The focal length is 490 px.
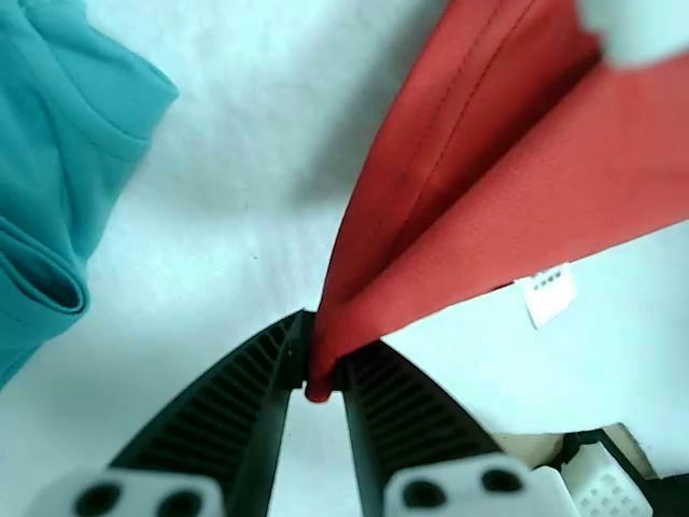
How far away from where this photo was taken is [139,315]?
0.590ft

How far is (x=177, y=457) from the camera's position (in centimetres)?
8.2

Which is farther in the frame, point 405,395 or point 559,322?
point 559,322

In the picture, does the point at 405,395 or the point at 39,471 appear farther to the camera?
the point at 39,471

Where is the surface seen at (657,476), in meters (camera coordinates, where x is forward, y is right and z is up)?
(0.250, 0.166, -0.115)

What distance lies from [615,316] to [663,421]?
0.252 ft

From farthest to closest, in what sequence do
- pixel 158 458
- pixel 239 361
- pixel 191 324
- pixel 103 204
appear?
1. pixel 191 324
2. pixel 103 204
3. pixel 239 361
4. pixel 158 458

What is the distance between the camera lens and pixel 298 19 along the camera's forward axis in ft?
0.45

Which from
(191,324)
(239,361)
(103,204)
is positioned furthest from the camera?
(191,324)

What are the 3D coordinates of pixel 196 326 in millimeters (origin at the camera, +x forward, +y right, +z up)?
(184, -51, -28)

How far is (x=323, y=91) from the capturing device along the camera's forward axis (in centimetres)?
14.6

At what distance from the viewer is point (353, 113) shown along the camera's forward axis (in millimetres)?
149

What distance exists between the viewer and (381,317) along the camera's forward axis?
124mm

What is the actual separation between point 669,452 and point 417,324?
6.25 inches

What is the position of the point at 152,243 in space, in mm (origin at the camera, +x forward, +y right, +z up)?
(166, -61, 3)

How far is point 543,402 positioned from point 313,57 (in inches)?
6.81

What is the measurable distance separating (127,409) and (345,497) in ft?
0.37

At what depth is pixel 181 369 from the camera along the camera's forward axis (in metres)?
0.19

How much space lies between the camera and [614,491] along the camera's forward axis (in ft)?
0.74

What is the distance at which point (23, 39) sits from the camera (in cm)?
11.3

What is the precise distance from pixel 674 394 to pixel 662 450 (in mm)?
39

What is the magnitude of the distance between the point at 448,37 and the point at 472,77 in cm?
1.2

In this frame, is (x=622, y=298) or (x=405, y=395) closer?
(x=405, y=395)
